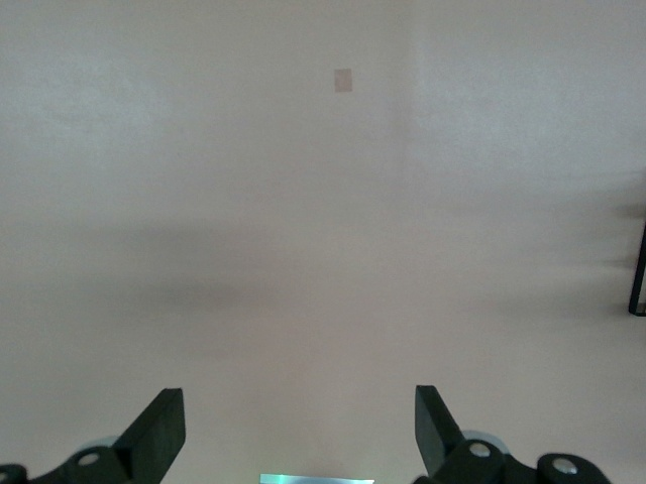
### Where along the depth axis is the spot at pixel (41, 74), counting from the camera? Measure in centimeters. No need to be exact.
54 centimetres

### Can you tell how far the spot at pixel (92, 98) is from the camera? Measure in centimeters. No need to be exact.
54 centimetres

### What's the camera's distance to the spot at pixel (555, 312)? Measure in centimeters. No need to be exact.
60 centimetres

